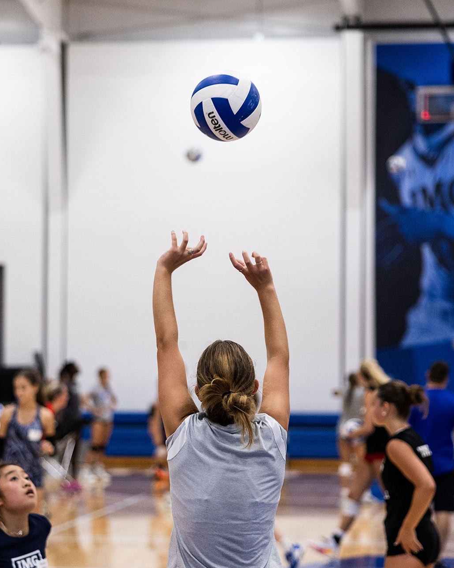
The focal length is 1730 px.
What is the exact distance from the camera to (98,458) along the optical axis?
1045 inches

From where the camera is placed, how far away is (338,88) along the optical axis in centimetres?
2981

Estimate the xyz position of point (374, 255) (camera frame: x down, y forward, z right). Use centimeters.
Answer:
(-49, 2957, 251)

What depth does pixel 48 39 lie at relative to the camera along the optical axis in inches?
1155

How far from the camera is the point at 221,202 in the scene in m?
30.1

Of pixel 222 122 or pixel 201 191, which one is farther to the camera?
pixel 201 191

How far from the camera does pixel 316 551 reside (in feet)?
49.4

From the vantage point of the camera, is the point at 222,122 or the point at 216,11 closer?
the point at 222,122

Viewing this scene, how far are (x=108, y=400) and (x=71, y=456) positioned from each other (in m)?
2.46

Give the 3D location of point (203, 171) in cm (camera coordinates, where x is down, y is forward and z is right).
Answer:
(-196, 3015, -41)

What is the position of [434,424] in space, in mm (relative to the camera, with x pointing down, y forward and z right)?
(1130, 13959, 1672)

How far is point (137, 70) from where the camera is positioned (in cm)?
3062

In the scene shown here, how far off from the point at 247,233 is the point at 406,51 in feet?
13.7

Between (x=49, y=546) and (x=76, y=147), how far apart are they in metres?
15.6

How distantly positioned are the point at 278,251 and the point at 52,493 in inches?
326

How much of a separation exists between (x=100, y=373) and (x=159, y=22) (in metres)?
7.17

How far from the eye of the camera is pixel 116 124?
30537mm

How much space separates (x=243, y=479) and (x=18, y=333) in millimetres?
26484

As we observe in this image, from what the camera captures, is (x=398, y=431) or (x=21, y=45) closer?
(x=398, y=431)

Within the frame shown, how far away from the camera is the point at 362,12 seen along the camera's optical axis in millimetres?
30194

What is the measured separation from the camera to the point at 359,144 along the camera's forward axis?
28.9 m
